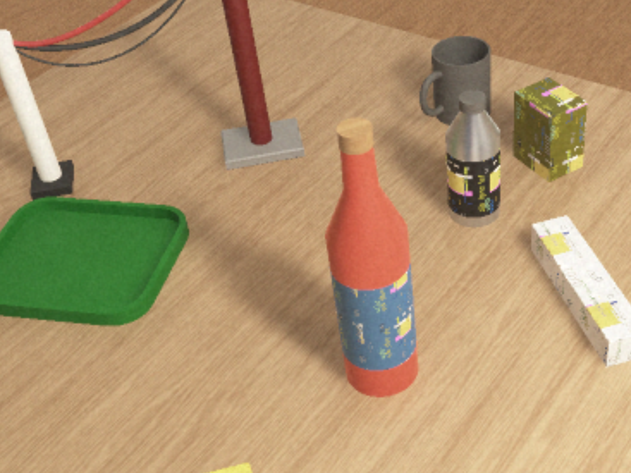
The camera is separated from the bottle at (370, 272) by 0.89 m.
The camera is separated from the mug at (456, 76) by 1.30 m.
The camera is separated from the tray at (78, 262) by 1.22 m.
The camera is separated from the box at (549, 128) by 1.19 m.
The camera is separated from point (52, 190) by 1.33 m.
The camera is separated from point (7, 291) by 1.20 m.
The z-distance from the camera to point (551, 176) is 1.23 m.
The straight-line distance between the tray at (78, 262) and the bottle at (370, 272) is 0.47 m.
